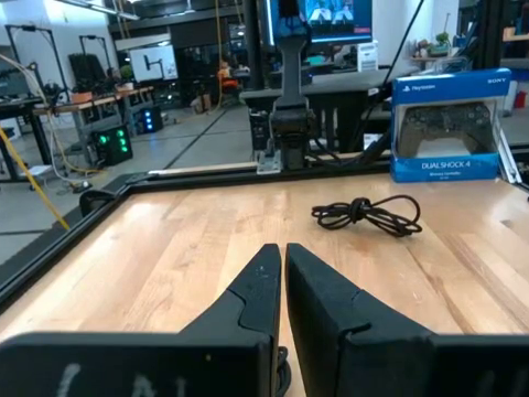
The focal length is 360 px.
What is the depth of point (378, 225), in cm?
49.2
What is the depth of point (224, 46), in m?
5.858
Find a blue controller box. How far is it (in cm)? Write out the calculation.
Position in the image: (447, 105)
Edges: (391, 125), (498, 125)
Span in the image = 498 − 391 = 107 px
Real span ≈ 17.5 cm
Depth = focal length × real span ÷ span in the image = 360 × 17.5 ÷ 107 = 58.9 cm
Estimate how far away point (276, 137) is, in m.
0.741
